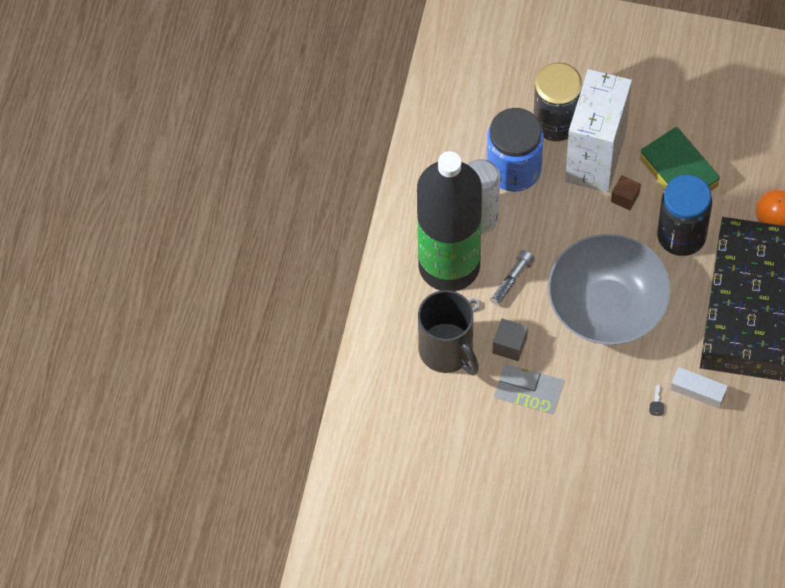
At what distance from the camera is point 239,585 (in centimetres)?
507.3

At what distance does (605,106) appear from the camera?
14.291ft

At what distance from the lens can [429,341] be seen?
14.040ft

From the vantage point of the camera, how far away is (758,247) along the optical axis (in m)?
4.369

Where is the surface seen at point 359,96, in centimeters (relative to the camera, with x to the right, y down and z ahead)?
(-5.7, -34.3, 545.2)

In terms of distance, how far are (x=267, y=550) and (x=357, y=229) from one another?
599 mm

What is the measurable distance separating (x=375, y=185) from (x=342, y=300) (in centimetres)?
22.4

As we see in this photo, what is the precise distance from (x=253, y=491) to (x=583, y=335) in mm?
972

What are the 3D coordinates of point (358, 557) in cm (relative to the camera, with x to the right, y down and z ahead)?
(-4.6, 35.6, 424.5)

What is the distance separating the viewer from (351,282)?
5.301 meters

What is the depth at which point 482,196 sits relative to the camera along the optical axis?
422.9 cm

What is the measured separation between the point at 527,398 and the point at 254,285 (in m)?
1.061

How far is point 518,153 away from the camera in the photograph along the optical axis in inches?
172.05

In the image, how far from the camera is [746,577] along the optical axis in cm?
422.4

